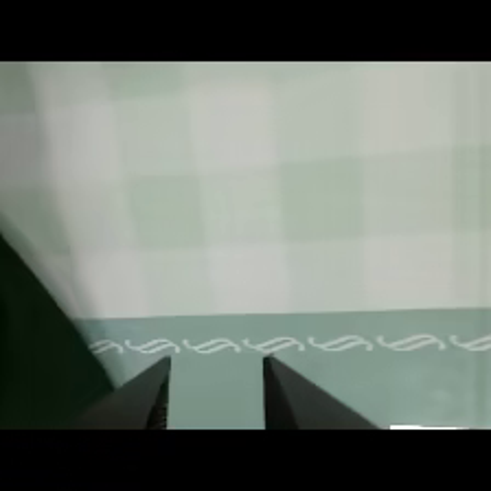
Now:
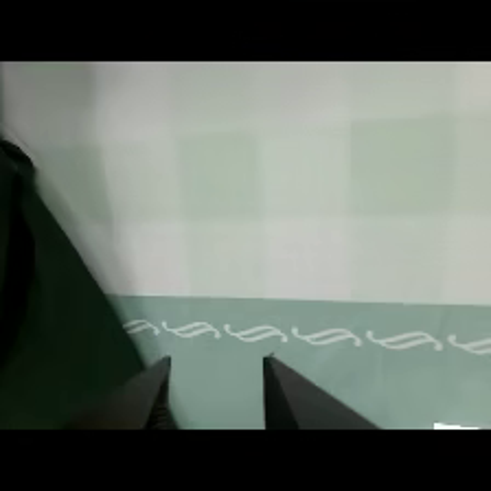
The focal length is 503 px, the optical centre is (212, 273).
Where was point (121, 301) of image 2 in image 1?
[84, 324]
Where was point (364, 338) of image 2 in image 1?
[307, 344]
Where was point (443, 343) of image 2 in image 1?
[373, 343]
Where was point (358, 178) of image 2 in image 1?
[291, 206]
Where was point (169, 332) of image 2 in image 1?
[133, 349]
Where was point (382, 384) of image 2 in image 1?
[325, 383]
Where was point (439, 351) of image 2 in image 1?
[370, 351]
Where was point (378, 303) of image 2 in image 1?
[316, 312]
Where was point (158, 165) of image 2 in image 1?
[113, 200]
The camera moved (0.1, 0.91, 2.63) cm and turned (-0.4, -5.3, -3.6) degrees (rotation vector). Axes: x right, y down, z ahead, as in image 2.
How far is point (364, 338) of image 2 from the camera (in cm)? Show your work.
Same point in image 1: (307, 344)
Lens distortion: small
With the camera's turn undone = (307, 344) rotated by (0.4, 5.3, 3.6) degrees = (351, 349)
Shift in x = 351 − 364 = -13 px
Pixels from centre = 351 − 212 = 139 px
Depth = (focal length × move right − pixels from centre × move ahead) / shift = (503 × 0.1 − 139 × 2.63) / (-13) = (50.3 − 365.57) / (-13) = -315.27 / (-13) = 24.3 cm
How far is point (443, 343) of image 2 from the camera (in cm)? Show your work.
Same point in image 1: (373, 343)
Lens distortion: small
With the camera's turn undone = (373, 343) rotated by (0.4, 5.3, 3.6) degrees = (421, 354)
Shift in x = 421 − 443 = -22 px
Pixels from centre = 421 − 212 = 209 px
Depth = (focal length × move right − pixels from centre × move ahead) / shift = (503 × 0.1 − 209 × 2.63) / (-22) = (50.3 − 549.67) / (-22) = -499.37 / (-22) = 22.7 cm
